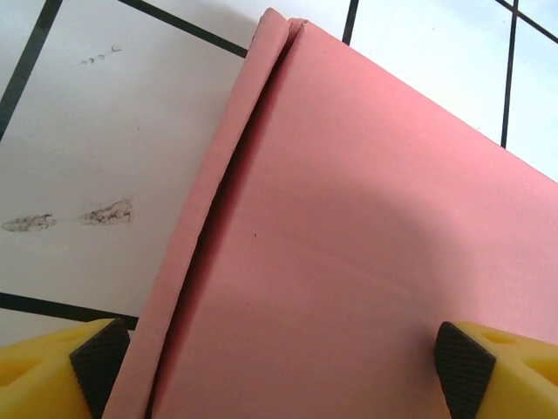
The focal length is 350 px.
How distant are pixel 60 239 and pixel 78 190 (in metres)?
0.015

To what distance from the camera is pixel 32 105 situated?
100 mm

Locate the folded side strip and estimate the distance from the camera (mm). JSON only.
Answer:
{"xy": [181, 242], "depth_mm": 74}

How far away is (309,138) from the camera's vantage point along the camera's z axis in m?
0.088

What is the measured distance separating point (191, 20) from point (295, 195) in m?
0.082

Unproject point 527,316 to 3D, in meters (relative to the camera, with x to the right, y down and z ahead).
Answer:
(0.078, 0.033, 0.107)

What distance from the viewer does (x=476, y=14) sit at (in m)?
0.182

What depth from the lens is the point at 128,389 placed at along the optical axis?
6.9 cm

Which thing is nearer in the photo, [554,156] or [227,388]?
[227,388]

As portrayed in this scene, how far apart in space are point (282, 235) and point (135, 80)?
0.074 metres

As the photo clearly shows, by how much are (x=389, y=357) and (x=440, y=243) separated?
0.035 metres

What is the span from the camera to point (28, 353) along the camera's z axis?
0.072m

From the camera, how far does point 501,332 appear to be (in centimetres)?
8.1

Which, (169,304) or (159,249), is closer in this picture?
(169,304)

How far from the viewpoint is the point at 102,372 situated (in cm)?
8.2

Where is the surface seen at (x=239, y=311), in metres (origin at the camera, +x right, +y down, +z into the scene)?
(-0.009, 0.022, 0.077)

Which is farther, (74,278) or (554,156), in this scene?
(554,156)

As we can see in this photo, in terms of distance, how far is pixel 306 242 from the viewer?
84 mm
